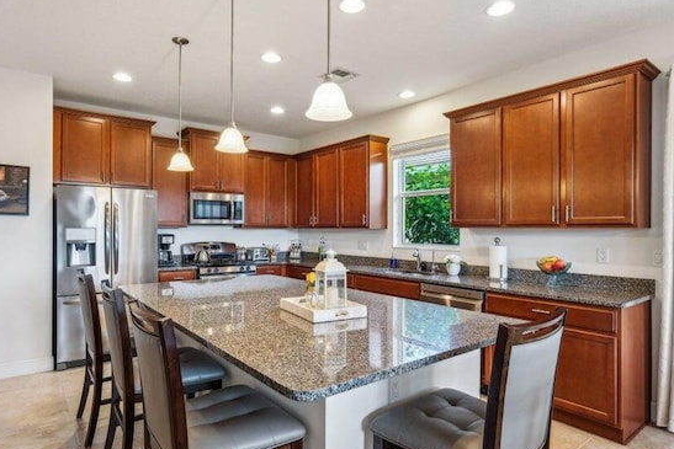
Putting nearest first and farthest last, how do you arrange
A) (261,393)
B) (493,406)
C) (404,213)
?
(493,406) → (261,393) → (404,213)

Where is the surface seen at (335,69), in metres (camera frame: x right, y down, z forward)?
(-0.02, -1.32, 3.67)

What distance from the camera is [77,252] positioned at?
384 cm

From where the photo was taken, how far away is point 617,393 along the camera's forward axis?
2607 mm

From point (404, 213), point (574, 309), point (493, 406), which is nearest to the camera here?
point (493, 406)

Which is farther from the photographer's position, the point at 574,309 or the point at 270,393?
the point at 574,309

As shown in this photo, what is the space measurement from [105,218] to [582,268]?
13.6 ft

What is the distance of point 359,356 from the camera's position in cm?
140

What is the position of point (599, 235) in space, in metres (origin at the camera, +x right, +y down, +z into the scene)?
(1.94, 0.09, 3.25)

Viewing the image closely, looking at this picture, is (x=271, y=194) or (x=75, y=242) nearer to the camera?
(x=75, y=242)

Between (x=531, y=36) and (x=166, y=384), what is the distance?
126 inches

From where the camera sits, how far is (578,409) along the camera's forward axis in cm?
278

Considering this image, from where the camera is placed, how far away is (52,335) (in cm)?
376

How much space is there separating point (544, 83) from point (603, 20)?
27.7 inches

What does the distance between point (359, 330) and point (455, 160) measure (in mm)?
2540

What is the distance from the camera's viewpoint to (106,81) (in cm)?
388

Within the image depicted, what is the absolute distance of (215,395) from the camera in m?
1.67

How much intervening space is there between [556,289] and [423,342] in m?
2.03

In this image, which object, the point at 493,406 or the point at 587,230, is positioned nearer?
the point at 493,406

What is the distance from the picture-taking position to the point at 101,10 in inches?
105

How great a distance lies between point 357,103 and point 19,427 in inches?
158

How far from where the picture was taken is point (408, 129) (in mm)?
4742

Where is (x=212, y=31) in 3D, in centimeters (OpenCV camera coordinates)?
(-87, -135, 297)
